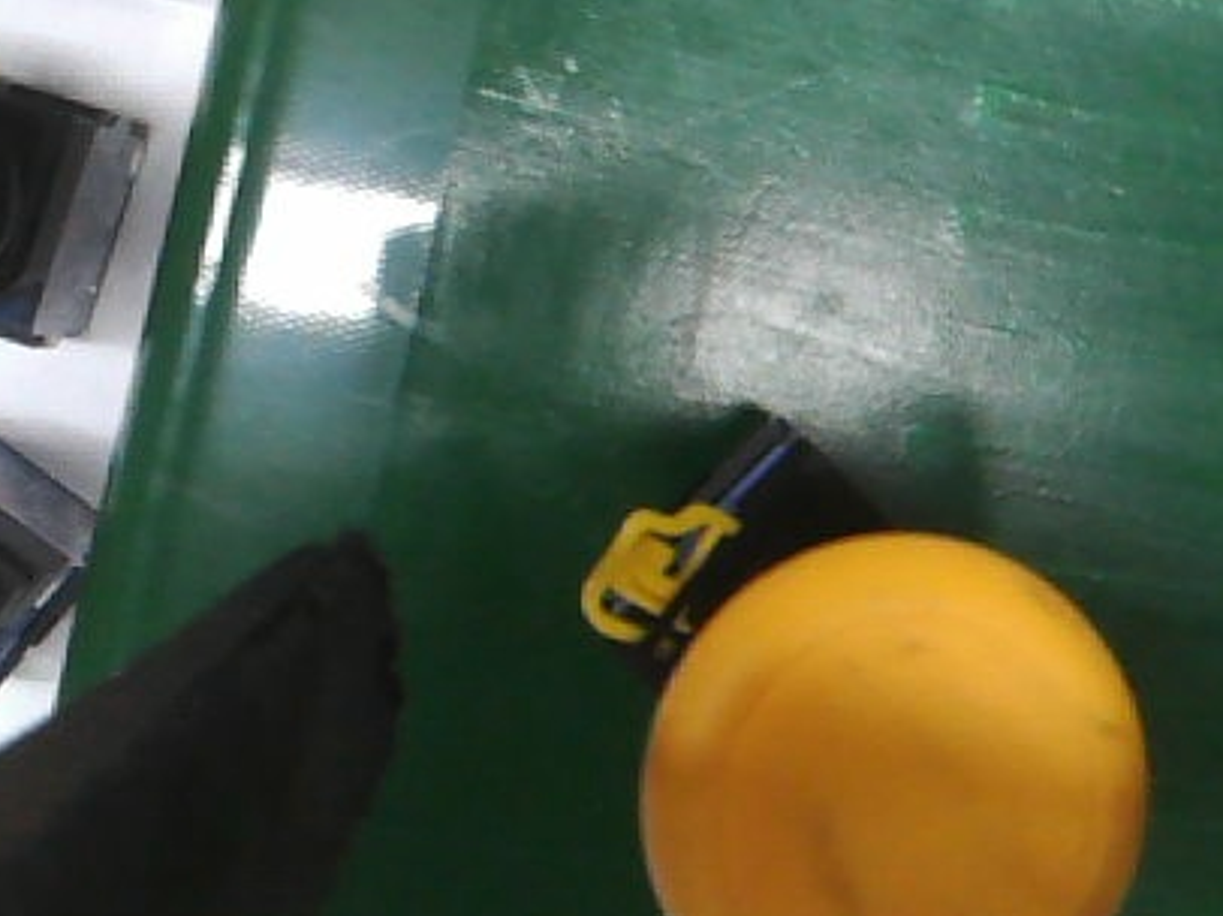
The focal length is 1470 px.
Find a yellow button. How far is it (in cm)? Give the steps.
Location: (896, 793)
Edges: (643, 793), (1146, 793)
Apparent span = 1146 − 643 = 503 px
Real span ≈ 4.6 cm
Distance from the camera = focal length × real span / apparent span = 1470 × 4.6 / 503 = 13.4 cm
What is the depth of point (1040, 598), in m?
0.139
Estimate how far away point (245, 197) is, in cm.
17.9
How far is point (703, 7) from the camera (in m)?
0.189
